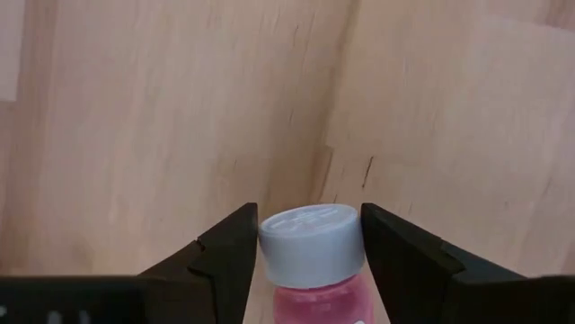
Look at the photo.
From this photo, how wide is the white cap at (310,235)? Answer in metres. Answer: 0.033
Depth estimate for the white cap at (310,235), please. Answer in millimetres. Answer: 92
